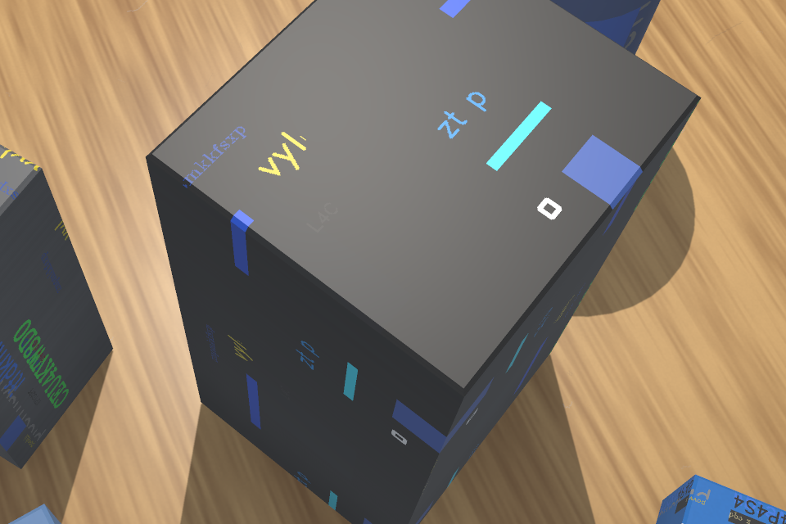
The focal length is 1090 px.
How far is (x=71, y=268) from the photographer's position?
24.4 centimetres

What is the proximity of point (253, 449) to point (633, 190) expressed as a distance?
137 mm

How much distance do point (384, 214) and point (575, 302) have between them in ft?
0.31

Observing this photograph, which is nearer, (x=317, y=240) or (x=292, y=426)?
(x=317, y=240)

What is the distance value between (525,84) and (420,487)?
0.08 meters

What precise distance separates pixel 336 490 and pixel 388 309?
0.10 metres

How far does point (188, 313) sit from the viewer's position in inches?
9.09

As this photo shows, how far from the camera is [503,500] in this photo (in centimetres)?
28.5

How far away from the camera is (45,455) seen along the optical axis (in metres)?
0.28

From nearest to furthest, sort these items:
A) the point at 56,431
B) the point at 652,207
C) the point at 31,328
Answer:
the point at 31,328 → the point at 56,431 → the point at 652,207

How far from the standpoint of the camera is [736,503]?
0.856 ft

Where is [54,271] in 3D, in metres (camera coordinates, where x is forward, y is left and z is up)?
(0.236, 0.074, -0.002)

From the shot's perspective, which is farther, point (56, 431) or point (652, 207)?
point (652, 207)

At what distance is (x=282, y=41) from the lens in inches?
7.44

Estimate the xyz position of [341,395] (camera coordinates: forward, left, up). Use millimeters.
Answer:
(203, 10, -25)

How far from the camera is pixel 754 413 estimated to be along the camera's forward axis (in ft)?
0.99

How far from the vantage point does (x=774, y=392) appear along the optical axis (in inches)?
11.99

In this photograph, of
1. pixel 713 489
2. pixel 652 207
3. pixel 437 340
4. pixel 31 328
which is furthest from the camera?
pixel 652 207

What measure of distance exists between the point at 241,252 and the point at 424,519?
12.5cm

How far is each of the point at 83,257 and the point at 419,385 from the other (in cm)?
16.2

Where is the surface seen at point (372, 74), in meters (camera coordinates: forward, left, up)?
(0.188, 0.004, 0.032)

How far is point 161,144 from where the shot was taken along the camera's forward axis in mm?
178

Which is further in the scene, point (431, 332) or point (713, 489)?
point (713, 489)
